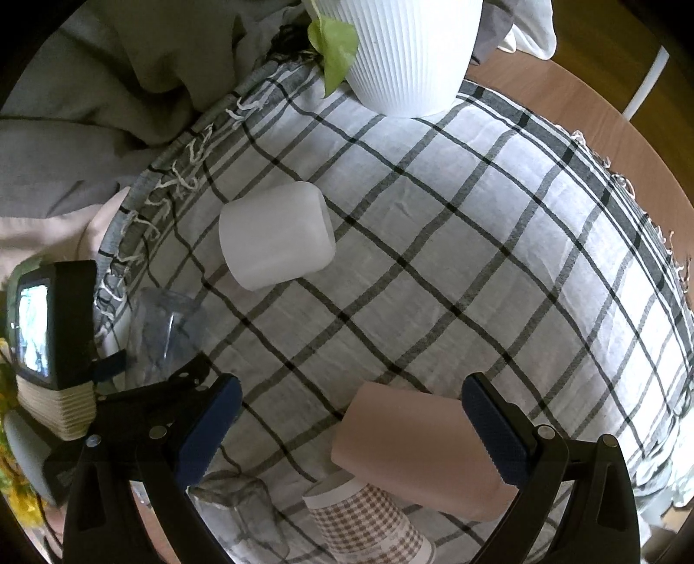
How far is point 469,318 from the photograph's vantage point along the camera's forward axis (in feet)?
0.578

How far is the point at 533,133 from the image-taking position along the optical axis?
175 mm

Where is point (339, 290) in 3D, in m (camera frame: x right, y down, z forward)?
(-0.008, -0.005, 0.199)

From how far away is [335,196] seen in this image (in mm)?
210

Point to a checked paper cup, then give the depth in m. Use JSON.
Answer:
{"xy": [369, 521], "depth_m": 0.125}

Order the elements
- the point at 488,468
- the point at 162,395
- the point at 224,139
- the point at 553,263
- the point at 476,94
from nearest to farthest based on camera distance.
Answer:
the point at 488,468 → the point at 162,395 → the point at 553,263 → the point at 476,94 → the point at 224,139

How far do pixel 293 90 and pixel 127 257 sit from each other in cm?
27.8

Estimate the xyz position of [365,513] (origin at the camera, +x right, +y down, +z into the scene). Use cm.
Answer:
(0.9, 13.5, 12.8)

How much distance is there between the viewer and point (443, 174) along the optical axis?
0.633 feet

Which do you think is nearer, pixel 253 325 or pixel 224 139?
pixel 253 325

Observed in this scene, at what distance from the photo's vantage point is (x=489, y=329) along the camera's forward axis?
171mm

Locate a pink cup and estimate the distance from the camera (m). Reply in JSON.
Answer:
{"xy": [420, 455], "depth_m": 0.114}

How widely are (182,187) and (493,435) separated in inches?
13.44

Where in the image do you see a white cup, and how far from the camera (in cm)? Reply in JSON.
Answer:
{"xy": [275, 234], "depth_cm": 15.2}

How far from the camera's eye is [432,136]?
19.9cm

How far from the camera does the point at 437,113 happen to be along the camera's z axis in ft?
0.660

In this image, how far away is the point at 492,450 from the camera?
75mm

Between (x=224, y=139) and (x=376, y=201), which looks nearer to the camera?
(x=376, y=201)

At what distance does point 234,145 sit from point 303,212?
177 millimetres

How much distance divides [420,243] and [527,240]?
0.087 m

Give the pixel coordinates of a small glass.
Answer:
[241, 516]

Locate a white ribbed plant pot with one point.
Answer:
[407, 47]
